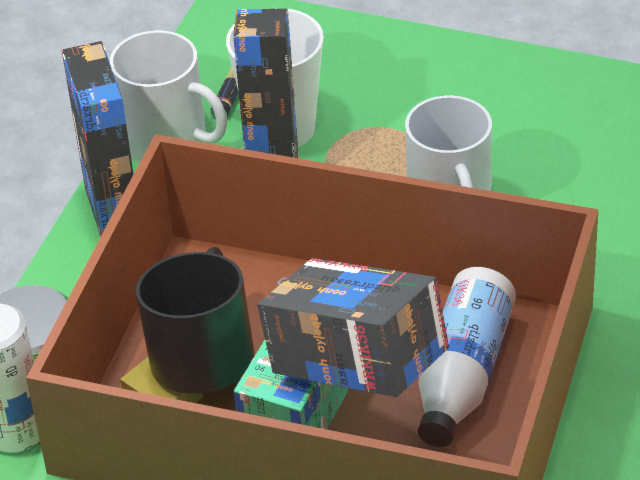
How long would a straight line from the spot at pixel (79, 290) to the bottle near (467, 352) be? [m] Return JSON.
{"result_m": 0.33}
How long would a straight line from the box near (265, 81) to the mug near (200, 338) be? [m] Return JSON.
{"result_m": 0.28}
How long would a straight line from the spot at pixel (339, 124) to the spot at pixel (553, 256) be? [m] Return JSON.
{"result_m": 0.32}
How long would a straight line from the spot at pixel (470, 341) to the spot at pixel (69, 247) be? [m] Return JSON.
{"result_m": 0.41}
